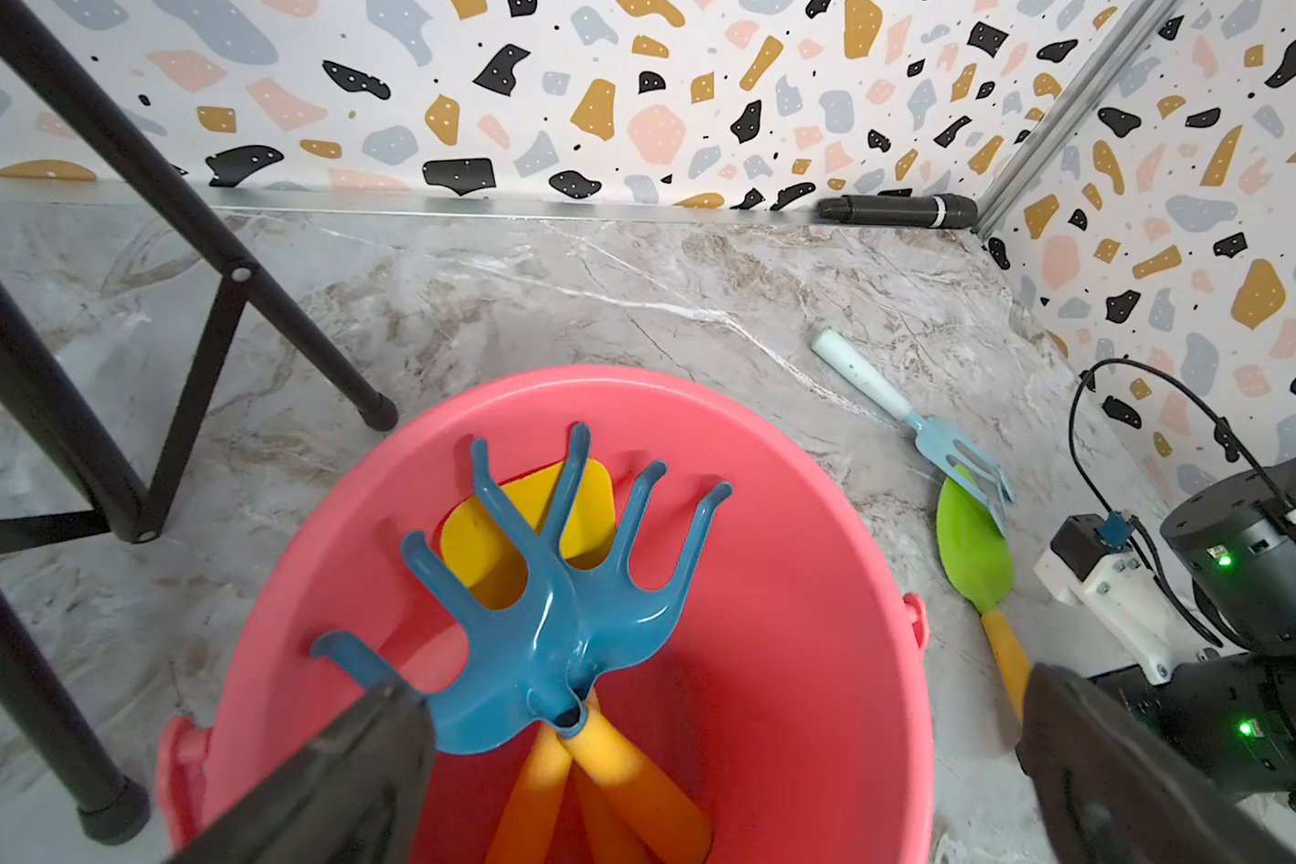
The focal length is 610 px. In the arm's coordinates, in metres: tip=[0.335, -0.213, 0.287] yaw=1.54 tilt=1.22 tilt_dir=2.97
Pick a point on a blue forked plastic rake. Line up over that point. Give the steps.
Blue forked plastic rake: at (583, 625)
Where the gripper would land: (530, 854)
Offset right in the picture ≈ 0.001 m
Offset up in the picture ≈ 0.070 m
Picture right, in the arm's axes = (cos(yaw), sin(yaw)) = (cos(1.54), sin(1.54)) = (0.031, 1.000)
Picture up, in the arm's axes = (-sin(yaw), cos(yaw)) = (-1.000, 0.031)
Move = offset right × picture right + offset up × picture up = 0.001 × (0.031, 1.000) + 0.070 × (-1.000, 0.031) = (-0.070, 0.003) m
Target = tip + move = (0.335, -0.213) + (-0.070, 0.003) = (0.265, -0.210) m
Length of the move = √((-0.070)² + 0.003²) = 0.070 m
Lined up to begin with (within 0.02 m)? 0.070 ≥ 0.02, so no
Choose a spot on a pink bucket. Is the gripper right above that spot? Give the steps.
Pink bucket: at (777, 709)
Where the gripper would land: (530, 854)
Offset right in the picture ≈ 0.095 m
Offset up in the picture ≈ 0.049 m
Picture right, in the arm's axes = (cos(yaw), sin(yaw)) = (cos(1.54), sin(1.54)) = (0.031, 1.000)
Picture up, in the arm's axes = (-sin(yaw), cos(yaw)) = (-1.000, 0.031)
Move = offset right × picture right + offset up × picture up = 0.095 × (0.031, 1.000) + 0.049 × (-1.000, 0.031) = (-0.046, 0.097) m
Target = tip + move = (0.335, -0.213) + (-0.046, 0.097) = (0.289, -0.116) m
Length of the move = √((-0.046)² + 0.097²) = 0.107 m
Lined up (within 0.02 m)? 0.107 ≥ 0.02, so no
